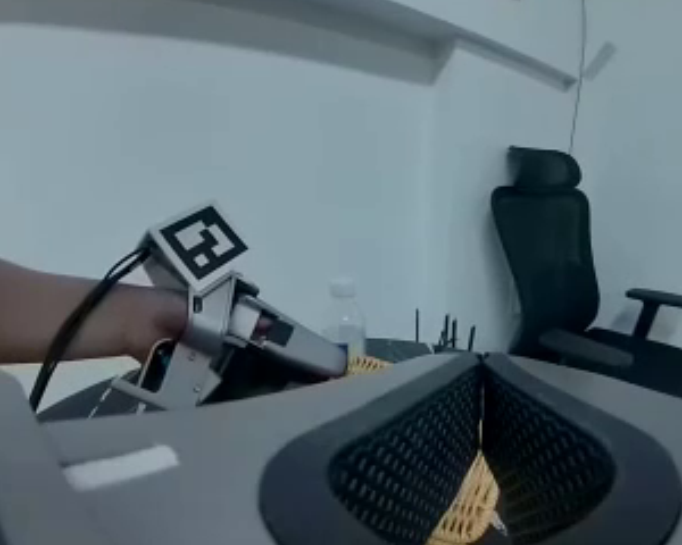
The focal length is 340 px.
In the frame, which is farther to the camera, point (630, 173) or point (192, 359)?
point (630, 173)

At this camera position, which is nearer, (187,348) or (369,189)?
(187,348)

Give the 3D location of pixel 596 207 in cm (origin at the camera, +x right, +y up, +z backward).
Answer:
(100.9, 22.7, -110.0)

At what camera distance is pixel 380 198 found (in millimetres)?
991

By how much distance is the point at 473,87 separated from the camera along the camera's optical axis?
34.52 inches

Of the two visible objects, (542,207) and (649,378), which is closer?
(649,378)

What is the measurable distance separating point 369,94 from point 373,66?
8.1 centimetres

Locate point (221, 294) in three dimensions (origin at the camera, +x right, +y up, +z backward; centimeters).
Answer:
(-8.9, -1.7, -27.8)

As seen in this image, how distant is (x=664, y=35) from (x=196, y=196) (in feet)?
5.226

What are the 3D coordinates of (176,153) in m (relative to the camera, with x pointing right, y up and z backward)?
(-0.383, 0.244, -0.777)

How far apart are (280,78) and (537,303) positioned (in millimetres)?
939

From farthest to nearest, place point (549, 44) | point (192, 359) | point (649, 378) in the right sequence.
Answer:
point (549, 44), point (649, 378), point (192, 359)

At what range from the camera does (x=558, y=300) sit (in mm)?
944

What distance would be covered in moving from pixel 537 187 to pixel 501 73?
1.333 ft

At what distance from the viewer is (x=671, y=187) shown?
2.598 ft

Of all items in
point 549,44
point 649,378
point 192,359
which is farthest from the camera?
point 549,44

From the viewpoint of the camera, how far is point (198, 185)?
81.5cm

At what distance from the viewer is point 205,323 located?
26.5 centimetres

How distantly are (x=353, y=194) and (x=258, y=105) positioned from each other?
1.103 ft

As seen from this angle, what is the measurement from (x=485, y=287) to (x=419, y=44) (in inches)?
32.55

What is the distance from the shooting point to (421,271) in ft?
3.631

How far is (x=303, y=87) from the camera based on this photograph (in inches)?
32.43

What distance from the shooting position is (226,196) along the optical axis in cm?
84.5
